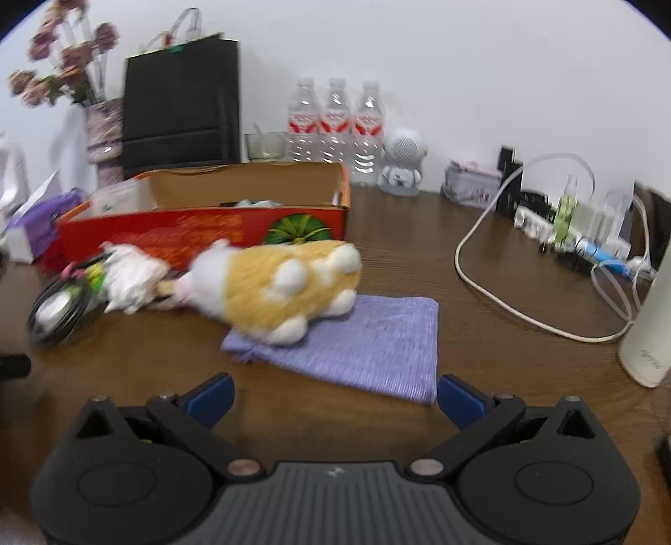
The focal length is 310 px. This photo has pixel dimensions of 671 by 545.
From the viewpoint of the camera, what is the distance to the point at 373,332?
0.708 feet

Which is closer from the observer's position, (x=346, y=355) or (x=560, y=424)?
(x=560, y=424)

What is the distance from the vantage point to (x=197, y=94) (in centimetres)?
44.8

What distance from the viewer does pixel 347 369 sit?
19.0 cm

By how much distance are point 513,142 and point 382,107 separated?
1.003 ft

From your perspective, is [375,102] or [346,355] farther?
[375,102]

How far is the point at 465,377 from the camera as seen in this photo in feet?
0.644

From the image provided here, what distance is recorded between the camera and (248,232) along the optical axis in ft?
0.840

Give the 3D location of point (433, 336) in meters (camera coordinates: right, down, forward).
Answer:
(0.067, 0.025, 0.211)

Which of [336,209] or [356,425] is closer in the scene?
[356,425]

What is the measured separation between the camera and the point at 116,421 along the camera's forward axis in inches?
2.49

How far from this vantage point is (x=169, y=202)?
1.467ft

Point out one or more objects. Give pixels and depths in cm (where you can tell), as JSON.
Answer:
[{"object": "open orange cardboard box", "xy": [201, 226], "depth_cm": 25.0}, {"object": "power strip", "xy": [535, 225], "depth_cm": 44.2}, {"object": "purple cloth pouch", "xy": [360, 343], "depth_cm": 20.8}, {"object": "white cylinder", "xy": [649, 327]}]

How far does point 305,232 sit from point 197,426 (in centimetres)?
20.4

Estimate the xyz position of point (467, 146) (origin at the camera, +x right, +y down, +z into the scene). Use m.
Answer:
(0.279, -0.334, 0.570)

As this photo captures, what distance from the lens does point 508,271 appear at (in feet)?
1.102

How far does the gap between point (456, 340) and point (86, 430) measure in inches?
9.25

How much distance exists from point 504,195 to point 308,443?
0.589 meters
